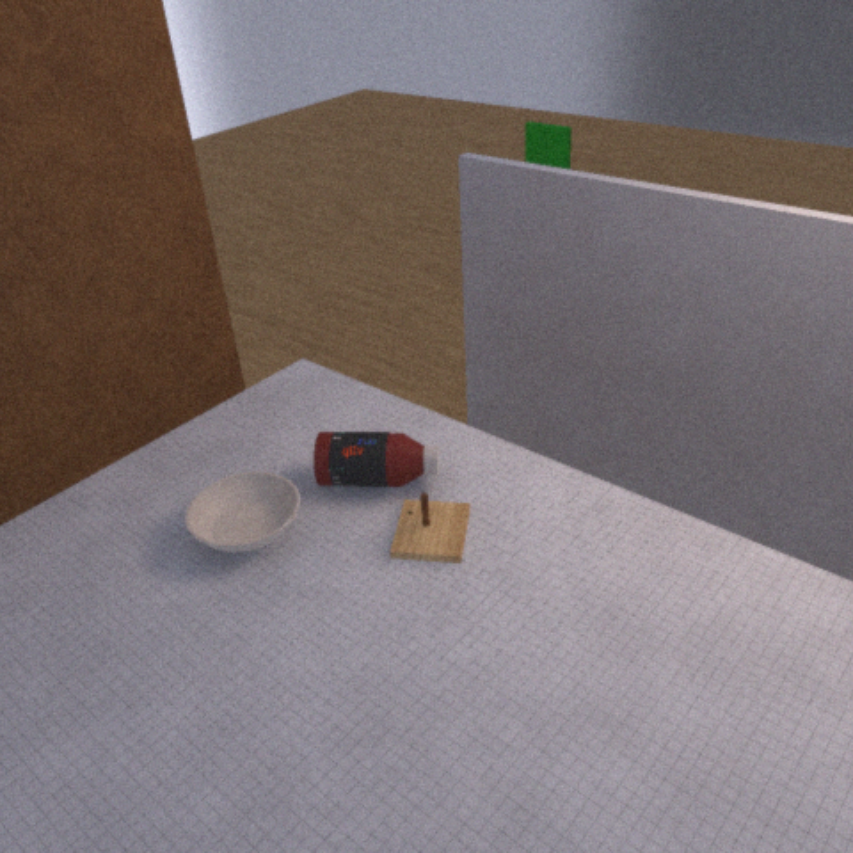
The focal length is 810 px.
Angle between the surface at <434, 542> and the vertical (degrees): 90
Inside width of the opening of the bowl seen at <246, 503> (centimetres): 10.0
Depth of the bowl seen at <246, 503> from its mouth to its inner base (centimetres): 2.3
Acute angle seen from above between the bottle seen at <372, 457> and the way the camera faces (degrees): 82
